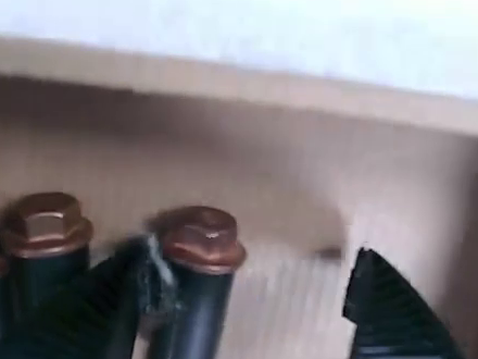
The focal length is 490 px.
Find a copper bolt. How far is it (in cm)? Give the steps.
Position in the image: (46, 224)
Endpoints: (2, 230), (84, 218)
Size in pixels = sqrt((84 - 2)**2 + (230 - 218)**2) = 83 px
Physical size ~ 2.0 cm
Depth = focal length * physical size / size in pixels = 490 * 2.0 / 83 = 11.8 cm
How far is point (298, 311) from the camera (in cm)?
13.6
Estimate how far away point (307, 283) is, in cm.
13.4
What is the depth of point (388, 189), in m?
0.127
